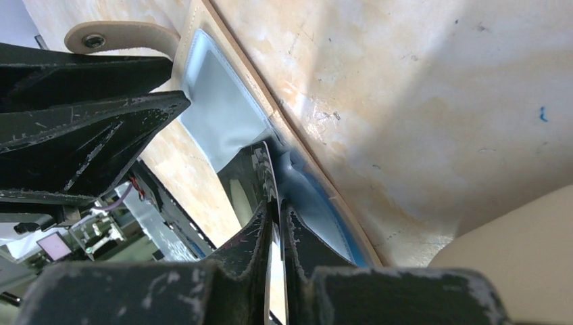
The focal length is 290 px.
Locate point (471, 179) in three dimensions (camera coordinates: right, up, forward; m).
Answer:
(0.050, -0.004, 0.079)

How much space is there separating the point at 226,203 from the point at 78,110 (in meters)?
0.13

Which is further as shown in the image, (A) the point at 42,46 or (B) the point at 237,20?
(A) the point at 42,46

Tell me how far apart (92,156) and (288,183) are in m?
0.10

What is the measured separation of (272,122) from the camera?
0.13 m

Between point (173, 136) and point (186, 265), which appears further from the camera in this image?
point (173, 136)

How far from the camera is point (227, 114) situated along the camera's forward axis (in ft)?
0.49

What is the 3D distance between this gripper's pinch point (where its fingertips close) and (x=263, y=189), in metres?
0.01

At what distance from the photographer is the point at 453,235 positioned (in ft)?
0.30

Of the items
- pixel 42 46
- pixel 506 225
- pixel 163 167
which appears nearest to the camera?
pixel 506 225

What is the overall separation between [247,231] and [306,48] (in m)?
0.06

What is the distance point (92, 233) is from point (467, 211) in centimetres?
378.7

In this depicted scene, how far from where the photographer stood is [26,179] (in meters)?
0.14

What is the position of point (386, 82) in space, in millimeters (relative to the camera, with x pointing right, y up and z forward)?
(28, 23, 82)

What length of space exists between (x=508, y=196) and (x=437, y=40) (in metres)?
0.04

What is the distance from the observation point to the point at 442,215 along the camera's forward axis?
3.61 inches

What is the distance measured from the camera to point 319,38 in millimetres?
91

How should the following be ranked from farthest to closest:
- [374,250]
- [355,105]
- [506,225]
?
[374,250], [355,105], [506,225]

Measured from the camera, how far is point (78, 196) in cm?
15.7

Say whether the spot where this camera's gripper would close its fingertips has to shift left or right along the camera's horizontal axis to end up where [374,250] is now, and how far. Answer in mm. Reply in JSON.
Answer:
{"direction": "right", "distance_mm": 42}

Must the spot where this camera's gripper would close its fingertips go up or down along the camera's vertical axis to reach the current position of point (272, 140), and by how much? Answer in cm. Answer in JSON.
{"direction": "up", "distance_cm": 3.1}

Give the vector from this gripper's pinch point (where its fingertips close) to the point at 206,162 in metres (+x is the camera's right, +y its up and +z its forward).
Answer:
(-0.057, 0.022, 0.072)

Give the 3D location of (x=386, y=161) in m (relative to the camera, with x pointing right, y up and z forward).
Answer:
(0.033, 0.001, 0.097)

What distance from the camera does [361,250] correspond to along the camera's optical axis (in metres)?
0.13

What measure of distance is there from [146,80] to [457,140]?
162 millimetres

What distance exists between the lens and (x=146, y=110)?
15.0 centimetres

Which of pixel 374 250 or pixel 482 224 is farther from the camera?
pixel 374 250
